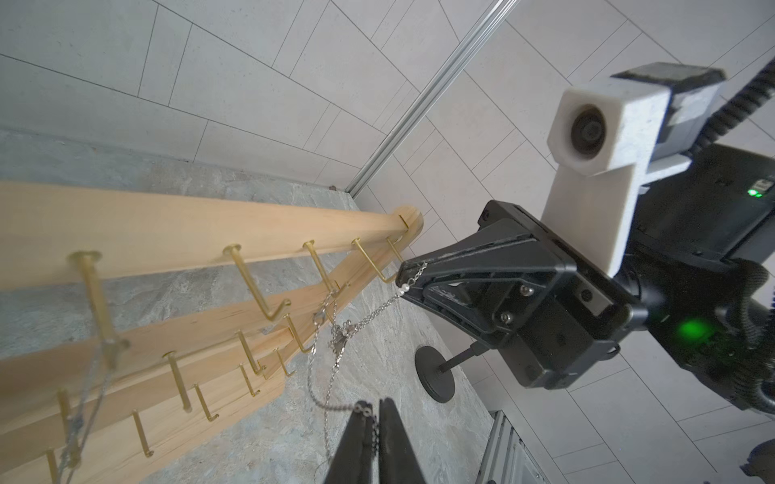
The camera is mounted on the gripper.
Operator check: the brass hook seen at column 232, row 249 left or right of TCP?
Left
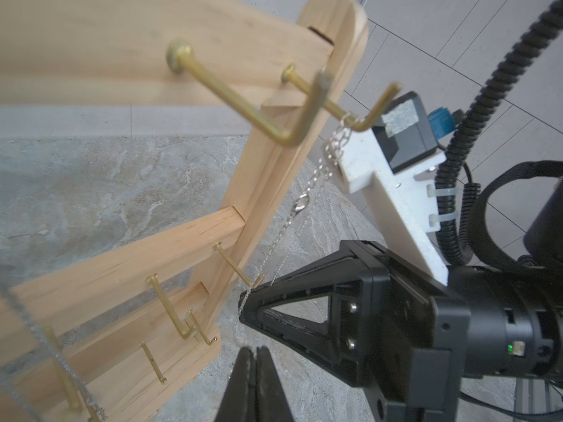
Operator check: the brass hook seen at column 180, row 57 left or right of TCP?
Left
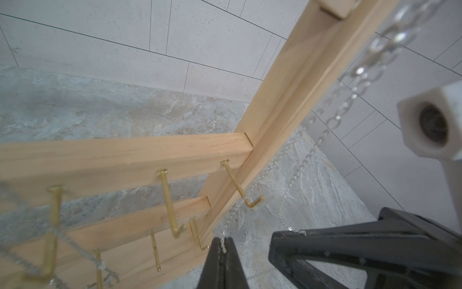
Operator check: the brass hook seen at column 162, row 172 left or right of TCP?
Left
